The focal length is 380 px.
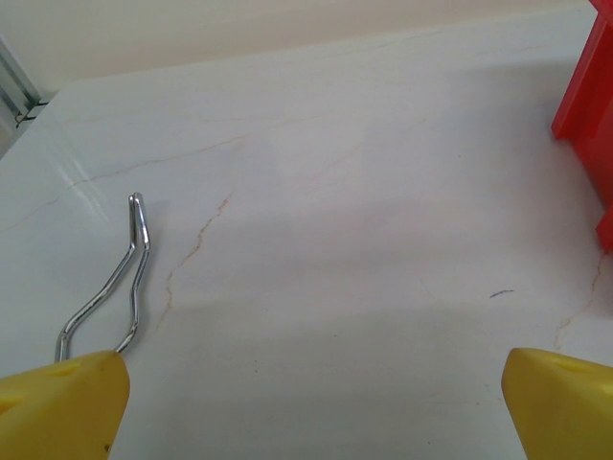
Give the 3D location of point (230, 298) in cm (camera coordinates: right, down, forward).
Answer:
(-4.0, 3.6, 19.5)

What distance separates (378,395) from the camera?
0.153 metres

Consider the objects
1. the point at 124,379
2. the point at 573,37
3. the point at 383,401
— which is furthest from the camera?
the point at 573,37

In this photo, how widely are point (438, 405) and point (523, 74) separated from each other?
0.911ft

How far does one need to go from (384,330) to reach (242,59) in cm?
32.6

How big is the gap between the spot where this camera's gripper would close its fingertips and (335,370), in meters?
0.075

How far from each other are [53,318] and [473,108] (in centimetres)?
30.4

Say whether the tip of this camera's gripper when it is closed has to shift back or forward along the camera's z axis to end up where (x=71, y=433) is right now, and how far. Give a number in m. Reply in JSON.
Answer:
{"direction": "back", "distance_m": 0.019}

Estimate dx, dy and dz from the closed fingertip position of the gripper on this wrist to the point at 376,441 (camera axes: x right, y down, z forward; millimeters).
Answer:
(25, 46, 49)

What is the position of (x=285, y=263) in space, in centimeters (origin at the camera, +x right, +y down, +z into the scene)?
(-1.1, 1.8, 20.5)

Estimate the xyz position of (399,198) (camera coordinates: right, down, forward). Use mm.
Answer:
(56, -18, 226)

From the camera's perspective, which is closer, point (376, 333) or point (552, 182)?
point (376, 333)

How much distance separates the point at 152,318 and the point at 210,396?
0.181 feet

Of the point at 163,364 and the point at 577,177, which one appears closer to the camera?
the point at 163,364

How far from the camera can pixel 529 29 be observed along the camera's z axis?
355mm

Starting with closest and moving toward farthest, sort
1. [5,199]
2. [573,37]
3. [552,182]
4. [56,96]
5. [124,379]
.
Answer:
[124,379] → [552,182] → [5,199] → [573,37] → [56,96]

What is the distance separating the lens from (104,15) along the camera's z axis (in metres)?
0.374

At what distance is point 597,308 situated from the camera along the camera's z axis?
6.51 inches

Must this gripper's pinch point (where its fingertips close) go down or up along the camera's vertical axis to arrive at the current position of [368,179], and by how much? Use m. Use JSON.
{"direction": "up", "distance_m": 0.067}

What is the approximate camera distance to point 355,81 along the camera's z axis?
327 mm

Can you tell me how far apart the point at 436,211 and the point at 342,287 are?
0.240ft

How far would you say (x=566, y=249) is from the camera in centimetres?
18.7

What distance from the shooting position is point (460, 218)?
210 millimetres

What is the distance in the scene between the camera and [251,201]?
9.56 inches

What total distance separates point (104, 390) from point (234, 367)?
88mm

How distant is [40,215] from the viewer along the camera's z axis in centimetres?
26.2
